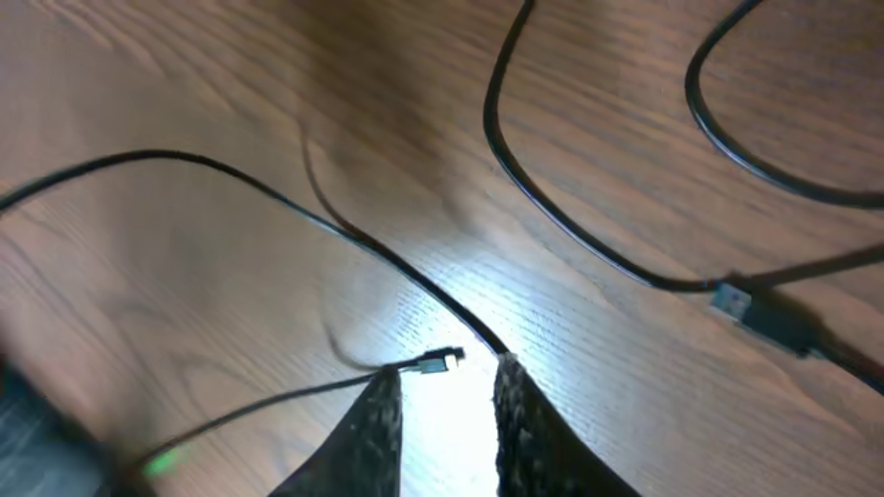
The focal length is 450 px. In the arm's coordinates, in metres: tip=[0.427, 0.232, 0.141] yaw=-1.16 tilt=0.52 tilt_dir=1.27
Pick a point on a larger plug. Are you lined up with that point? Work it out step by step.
Larger plug: pixel (753, 307)
Going straight down, the gripper lands at: (553, 288)
Offset right in the picture ≈ 0.087 m
Offset up in the picture ≈ -0.002 m
Picture right, in the arm's axes = (cos(yaw), sin(yaw)) = (cos(-1.16), sin(-1.16)) = (0.399, -0.917)
Picture up, in the arm's axes = (-sin(yaw), cos(yaw)) = (0.917, 0.399)
Move = offset right × picture right + offset up × picture up = 0.087 × (0.399, -0.917) + (-0.002) × (0.917, 0.399) = (0.033, -0.081) m
Target = tip + move = (0.427, 0.232) + (0.033, -0.081) = (0.460, 0.151) m
Distance to move = √(0.033² + (-0.081)²) = 0.087 m
Lined up (within 0.02 m)? 0.087 ≥ 0.02, so no
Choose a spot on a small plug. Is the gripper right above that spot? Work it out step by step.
Small plug: pixel (442, 362)
Going straight down, the gripper lands at: (553, 288)
Offset right in the picture ≈ -0.065 m
Offset up in the picture ≈ -0.050 m
Picture right, in the arm's axes = (cos(yaw), sin(yaw)) = (cos(-1.16), sin(-1.16)) = (0.399, -0.917)
Picture up, in the arm's axes = (-sin(yaw), cos(yaw)) = (0.917, 0.399)
Move = offset right × picture right + offset up × picture up = -0.065 × (0.399, -0.917) + (-0.050) × (0.917, 0.399) = (-0.072, 0.040) m
Target = tip + move = (0.427, 0.232) + (-0.072, 0.040) = (0.355, 0.272) m
Distance to move = √((-0.072)² + 0.040²) = 0.082 m
Lined up (within 0.02 m)? 0.082 ≥ 0.02, so no
